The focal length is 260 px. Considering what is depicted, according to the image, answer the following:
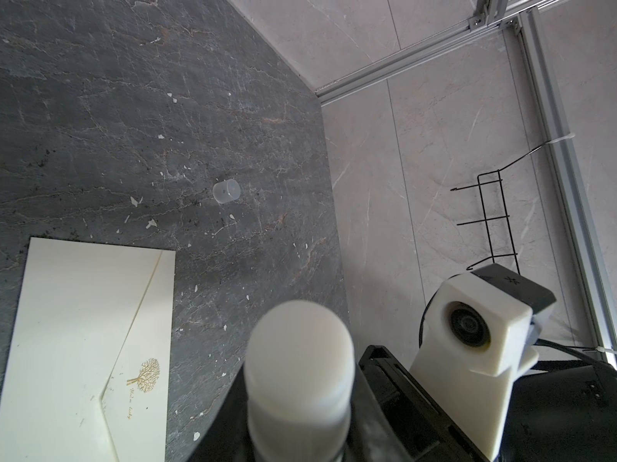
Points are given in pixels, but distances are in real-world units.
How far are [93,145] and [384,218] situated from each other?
617 millimetres

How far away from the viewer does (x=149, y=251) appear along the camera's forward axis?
0.243 metres

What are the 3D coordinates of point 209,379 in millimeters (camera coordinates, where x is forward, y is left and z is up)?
(285, 108, -150)

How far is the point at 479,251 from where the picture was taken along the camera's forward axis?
597mm

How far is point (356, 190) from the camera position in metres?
0.729

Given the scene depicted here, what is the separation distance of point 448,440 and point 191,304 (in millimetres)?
243

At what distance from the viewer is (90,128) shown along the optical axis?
21.1 centimetres

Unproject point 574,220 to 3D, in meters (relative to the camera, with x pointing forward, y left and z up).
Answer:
(0.503, -0.500, 0.021)

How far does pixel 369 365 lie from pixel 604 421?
12.2 centimetres

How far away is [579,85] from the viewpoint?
51.8 centimetres

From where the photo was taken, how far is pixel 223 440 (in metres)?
0.063

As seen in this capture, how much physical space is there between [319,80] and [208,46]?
0.412m

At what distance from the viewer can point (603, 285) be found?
488 mm

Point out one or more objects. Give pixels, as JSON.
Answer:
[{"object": "small clear cap", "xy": [226, 191]}]

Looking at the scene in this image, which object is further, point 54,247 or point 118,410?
point 118,410

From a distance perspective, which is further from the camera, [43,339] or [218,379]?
[218,379]

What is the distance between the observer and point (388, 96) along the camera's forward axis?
688 mm
